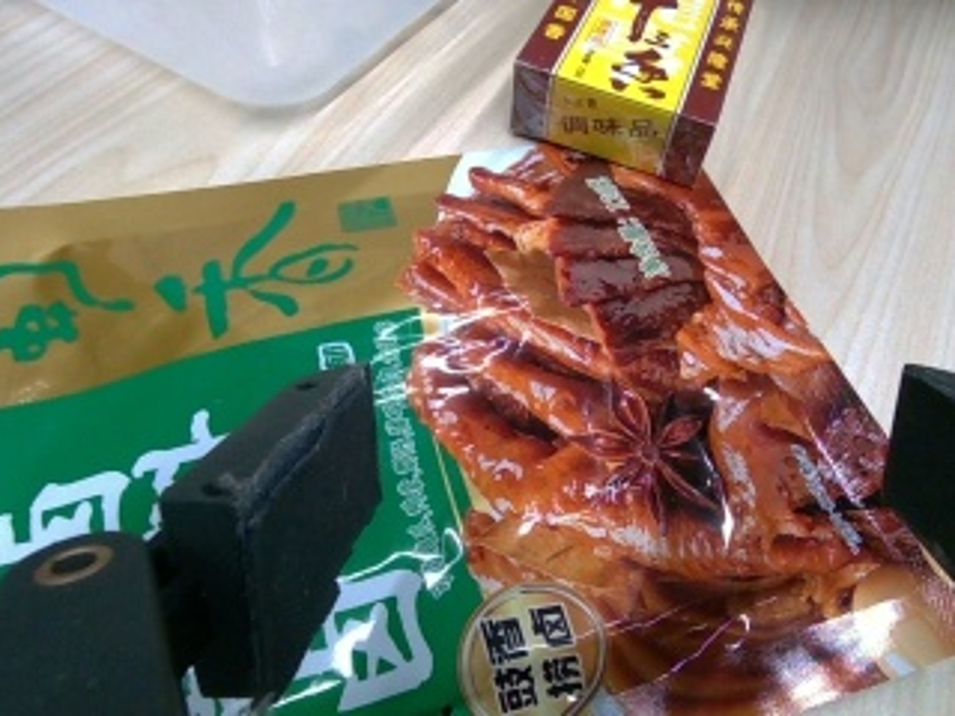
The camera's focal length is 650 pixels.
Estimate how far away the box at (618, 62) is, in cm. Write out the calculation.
Physical size ≈ 5.7 cm
Edge pixels: (533, 37), (724, 95)
Apparent size = √((724 - 533)² + (95 - 37)²) = 200 px
Depth = focal length × physical size / apparent size = 650 × 5.7 / 200 = 18.5 cm
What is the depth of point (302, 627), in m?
0.07
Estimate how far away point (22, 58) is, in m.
0.19
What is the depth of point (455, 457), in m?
0.13
